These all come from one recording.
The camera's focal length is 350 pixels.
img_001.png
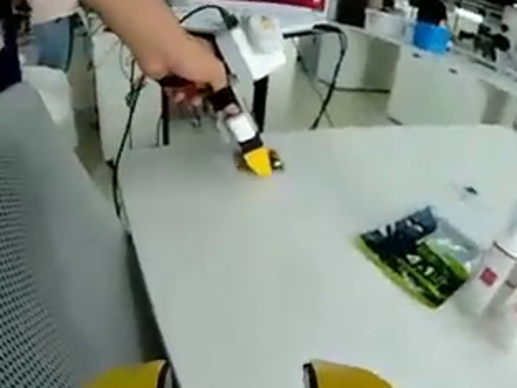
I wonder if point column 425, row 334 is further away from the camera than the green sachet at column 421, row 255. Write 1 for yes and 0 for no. 0
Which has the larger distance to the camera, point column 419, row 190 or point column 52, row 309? The farther one is point column 419, row 190.
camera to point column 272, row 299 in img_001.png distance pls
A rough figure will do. 28 centimeters, roughly.
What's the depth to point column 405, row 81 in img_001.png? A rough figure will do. Maybe 275 centimeters.
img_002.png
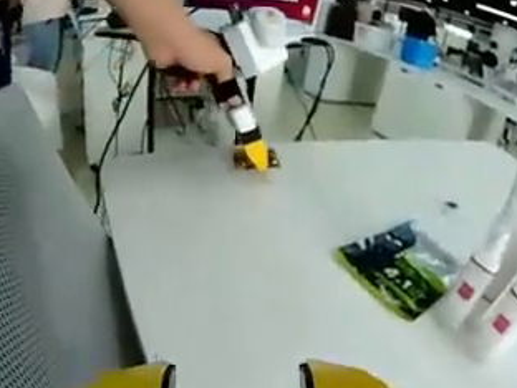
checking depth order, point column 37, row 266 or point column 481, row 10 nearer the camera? It looks like point column 37, row 266 is nearer.
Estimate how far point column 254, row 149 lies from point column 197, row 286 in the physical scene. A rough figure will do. Around 19 centimeters, point to point.
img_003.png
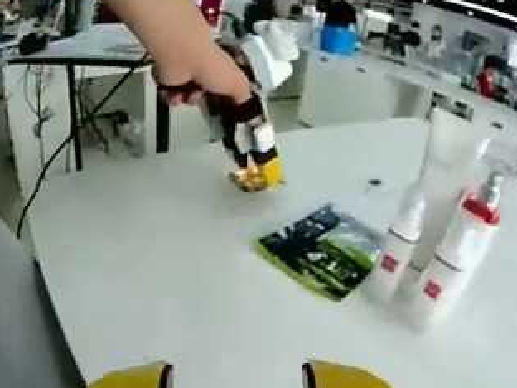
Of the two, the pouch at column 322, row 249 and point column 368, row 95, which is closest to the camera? The pouch at column 322, row 249 is closest.
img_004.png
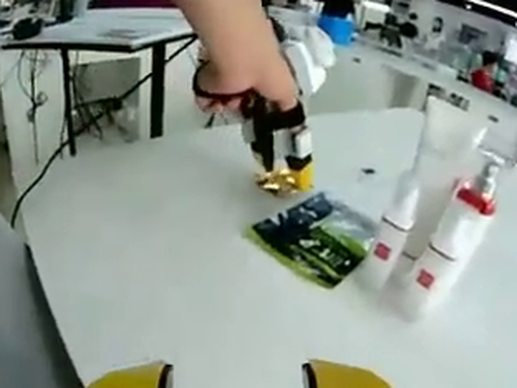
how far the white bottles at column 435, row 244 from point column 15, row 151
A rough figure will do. 195 centimeters
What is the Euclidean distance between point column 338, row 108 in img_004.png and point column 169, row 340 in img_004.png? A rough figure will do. ~287 centimeters
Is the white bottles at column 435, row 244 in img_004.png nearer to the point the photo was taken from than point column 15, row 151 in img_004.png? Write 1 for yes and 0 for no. 1
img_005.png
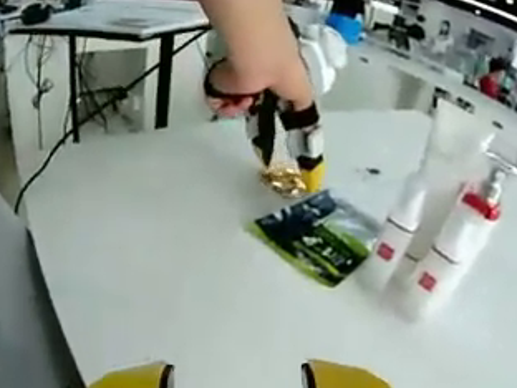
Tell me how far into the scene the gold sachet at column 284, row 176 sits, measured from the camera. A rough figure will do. Approximately 46 centimeters.
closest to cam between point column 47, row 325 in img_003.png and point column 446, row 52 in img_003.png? Point column 47, row 325 in img_003.png, by the look of it.
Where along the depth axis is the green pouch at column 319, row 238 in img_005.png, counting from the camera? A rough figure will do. About 38 centimeters from the camera.
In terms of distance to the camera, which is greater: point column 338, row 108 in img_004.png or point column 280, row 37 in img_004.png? My answer is point column 338, row 108 in img_004.png.
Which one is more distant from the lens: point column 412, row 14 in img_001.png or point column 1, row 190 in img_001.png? Farther: point column 412, row 14 in img_001.png
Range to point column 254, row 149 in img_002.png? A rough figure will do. I'd estimate 42 centimeters.
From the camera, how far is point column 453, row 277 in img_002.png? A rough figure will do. Close to 35 centimeters.
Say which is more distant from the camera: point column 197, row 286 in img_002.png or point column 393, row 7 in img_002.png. Probably point column 393, row 7 in img_002.png.
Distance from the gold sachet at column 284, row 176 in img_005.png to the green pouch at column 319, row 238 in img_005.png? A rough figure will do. Around 11 centimeters, point to point.
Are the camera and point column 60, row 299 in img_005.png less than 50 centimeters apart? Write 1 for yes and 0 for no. 1
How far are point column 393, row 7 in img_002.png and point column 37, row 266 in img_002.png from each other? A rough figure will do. Best guess: 576 centimeters.
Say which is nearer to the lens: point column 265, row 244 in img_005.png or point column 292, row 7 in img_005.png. Point column 265, row 244 in img_005.png, it seems.
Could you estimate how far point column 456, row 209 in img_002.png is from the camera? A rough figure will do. About 51 centimeters from the camera.
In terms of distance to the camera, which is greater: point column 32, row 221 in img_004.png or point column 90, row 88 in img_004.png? point column 90, row 88 in img_004.png
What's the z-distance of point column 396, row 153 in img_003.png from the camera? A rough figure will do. About 73 centimeters from the camera.
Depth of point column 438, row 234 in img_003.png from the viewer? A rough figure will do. It's about 29 centimeters away.
